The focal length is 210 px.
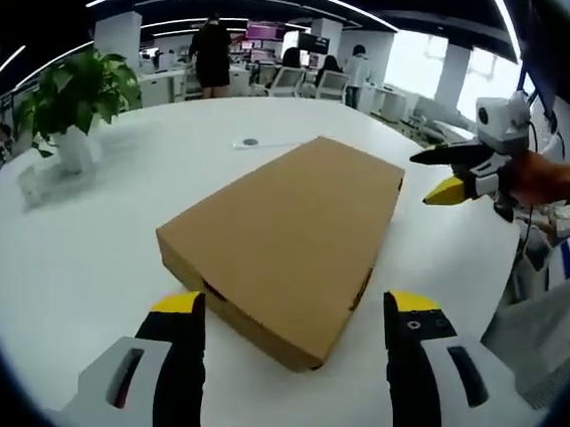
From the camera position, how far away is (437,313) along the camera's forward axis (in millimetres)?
74

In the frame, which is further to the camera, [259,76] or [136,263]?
[259,76]

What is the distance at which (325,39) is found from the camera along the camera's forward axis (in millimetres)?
2929

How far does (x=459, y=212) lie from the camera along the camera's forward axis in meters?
0.380

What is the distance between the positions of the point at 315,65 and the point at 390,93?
182.5 cm

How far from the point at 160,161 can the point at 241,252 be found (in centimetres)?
37.9

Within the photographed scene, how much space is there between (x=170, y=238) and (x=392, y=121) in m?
5.033

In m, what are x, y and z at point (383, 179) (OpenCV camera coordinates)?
(0.127, -0.043, 0.251)

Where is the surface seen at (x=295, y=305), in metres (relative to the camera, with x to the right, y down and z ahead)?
(0.006, 0.056, 0.121)

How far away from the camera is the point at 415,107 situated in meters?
3.686

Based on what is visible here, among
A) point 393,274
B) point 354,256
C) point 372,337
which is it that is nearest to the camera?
point 354,256

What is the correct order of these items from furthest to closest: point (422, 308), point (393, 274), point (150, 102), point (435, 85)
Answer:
point (435, 85) > point (150, 102) > point (393, 274) > point (422, 308)

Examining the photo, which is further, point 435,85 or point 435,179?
point 435,85

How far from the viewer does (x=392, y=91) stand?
3699mm

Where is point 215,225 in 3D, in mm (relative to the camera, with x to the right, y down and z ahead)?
(-54, 10, 160)

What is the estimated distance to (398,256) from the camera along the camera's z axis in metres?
0.273

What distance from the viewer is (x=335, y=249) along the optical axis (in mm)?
161

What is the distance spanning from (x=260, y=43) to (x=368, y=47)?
3.931 meters

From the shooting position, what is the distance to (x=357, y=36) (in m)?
4.602

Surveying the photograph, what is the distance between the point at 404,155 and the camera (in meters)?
0.589

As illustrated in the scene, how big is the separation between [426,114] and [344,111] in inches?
162.20

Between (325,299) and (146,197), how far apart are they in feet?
1.089

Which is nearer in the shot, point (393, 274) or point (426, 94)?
point (393, 274)
